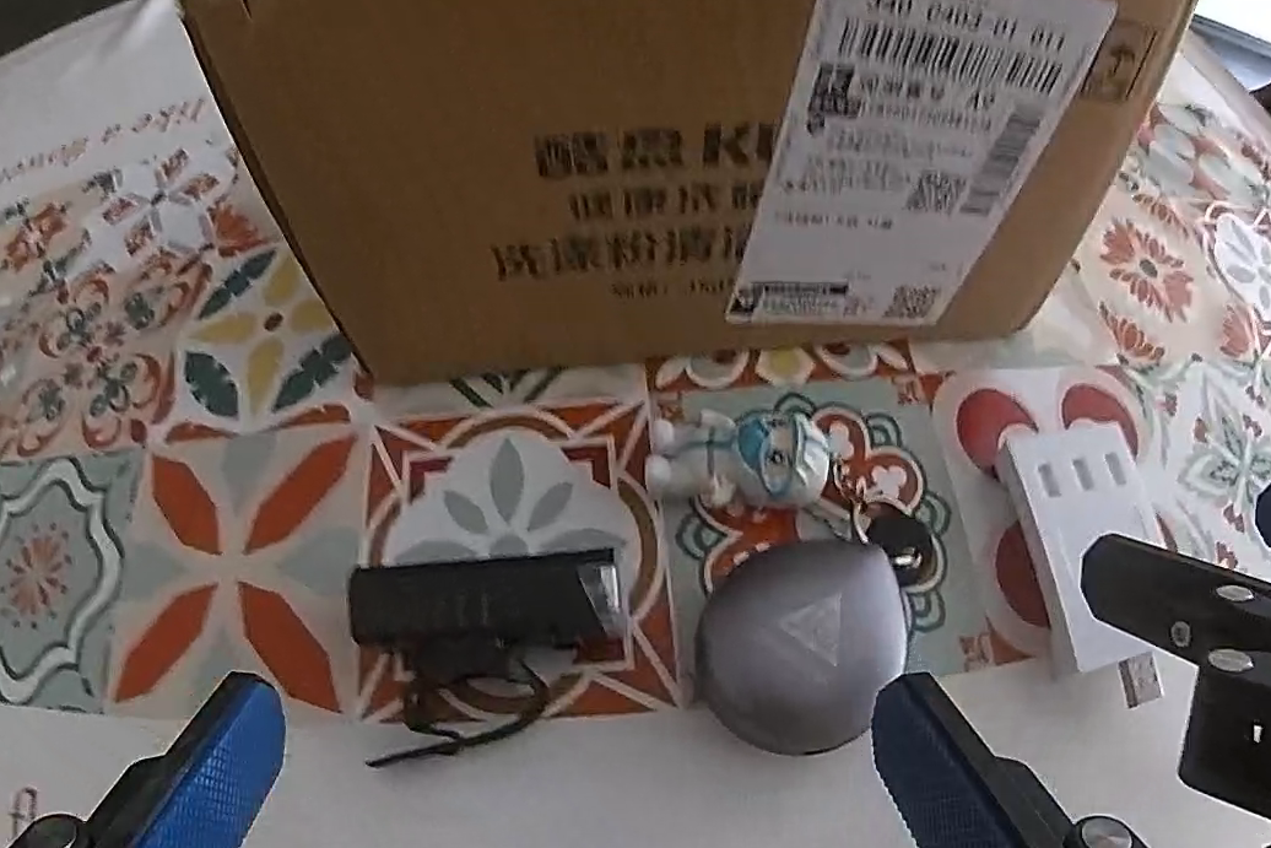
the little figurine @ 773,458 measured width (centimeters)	2.2
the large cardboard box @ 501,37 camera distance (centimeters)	13.2
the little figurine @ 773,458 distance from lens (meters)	0.199
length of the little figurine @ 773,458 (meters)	0.052
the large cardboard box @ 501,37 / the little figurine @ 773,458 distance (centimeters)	12.6
